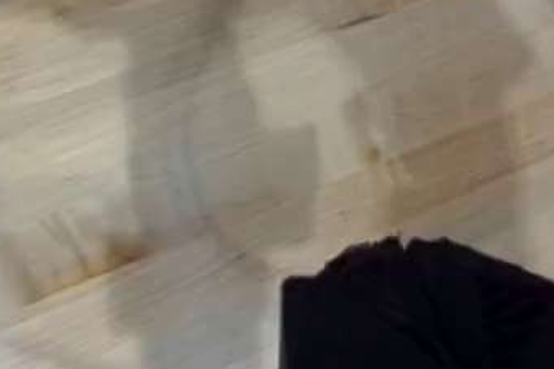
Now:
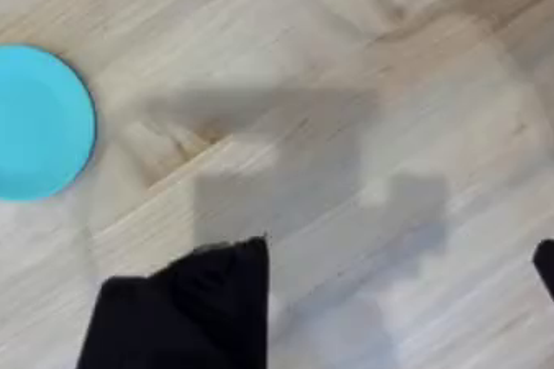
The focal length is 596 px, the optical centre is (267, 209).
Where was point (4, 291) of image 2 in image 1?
out of view
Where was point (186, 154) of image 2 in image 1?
[88, 270]
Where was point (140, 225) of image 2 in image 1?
[8, 348]
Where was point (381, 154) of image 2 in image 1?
hidden
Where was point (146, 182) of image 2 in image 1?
[28, 297]
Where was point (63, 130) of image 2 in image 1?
out of view
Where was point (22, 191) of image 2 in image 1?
out of view
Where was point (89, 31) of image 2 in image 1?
out of view
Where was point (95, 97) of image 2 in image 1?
out of view
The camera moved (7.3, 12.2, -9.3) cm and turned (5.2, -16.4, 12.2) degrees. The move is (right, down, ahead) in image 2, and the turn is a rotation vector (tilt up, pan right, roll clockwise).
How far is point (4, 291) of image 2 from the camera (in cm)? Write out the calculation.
Match in image 1: out of view, so can't triangulate
Estimated depth ≈ 46.1 cm
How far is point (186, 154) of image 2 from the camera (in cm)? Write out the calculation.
Match in image 1: (88, 270)
Lens distortion: small
Without the rotation = (88, 270) rotated by (-5.2, 16.4, -12.2) degrees = (283, 340)
Disparity in y = 340 - 154 = 186 px
Pixels from centre = 340 - 209 = 131 px
Depth = (focal length * move down - pixels from centre * move ahead) / disparity = (596 * 12.2 - 131 * (-9.3)) / 186 = (7271.2 - (-1218.3)) / 186 = 8489.5 / 186 = 45.6 cm
